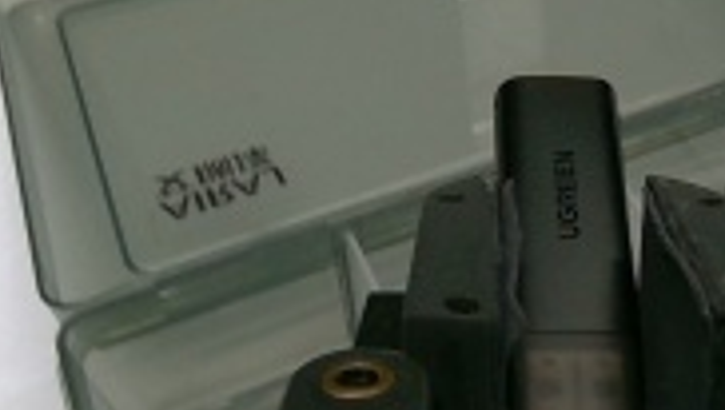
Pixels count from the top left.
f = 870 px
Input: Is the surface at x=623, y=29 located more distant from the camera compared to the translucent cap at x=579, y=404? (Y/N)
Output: Y
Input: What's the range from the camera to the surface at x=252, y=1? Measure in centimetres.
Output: It's 24.6 cm away.
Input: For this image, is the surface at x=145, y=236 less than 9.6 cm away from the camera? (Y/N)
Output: N
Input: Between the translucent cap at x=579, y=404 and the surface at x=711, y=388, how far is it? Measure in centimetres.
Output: Roughly 1.6 cm.
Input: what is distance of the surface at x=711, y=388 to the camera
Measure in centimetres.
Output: Approximately 7.3 cm.
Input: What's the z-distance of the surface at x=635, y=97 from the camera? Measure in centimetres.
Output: It's about 21.6 cm away.
